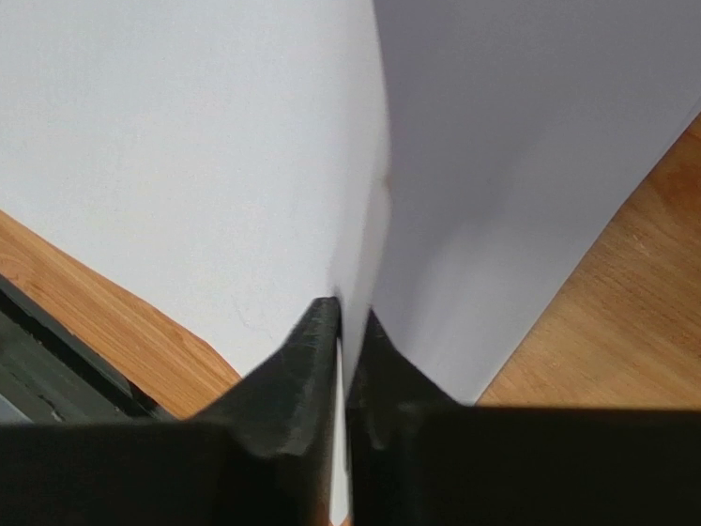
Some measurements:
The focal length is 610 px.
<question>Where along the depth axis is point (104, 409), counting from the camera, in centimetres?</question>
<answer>37.1 centimetres</answer>
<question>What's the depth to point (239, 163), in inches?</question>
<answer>7.6 inches</answer>
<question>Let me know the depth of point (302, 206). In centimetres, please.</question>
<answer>18.9 centimetres</answer>
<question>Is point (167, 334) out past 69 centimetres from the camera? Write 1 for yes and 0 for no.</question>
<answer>0</answer>
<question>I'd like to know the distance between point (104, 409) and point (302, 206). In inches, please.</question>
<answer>9.9 inches</answer>
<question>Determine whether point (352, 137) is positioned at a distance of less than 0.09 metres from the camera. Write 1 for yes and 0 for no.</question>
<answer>0</answer>
